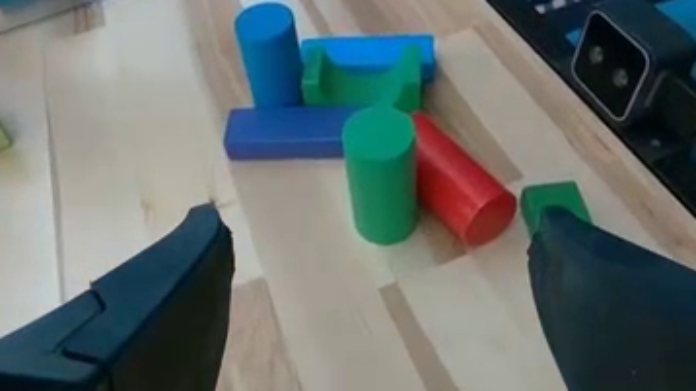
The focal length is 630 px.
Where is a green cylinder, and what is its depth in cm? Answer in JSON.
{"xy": [378, 135], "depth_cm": 24.8}
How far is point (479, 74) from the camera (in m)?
0.35
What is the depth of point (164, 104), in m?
0.36
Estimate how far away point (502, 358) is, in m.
0.24
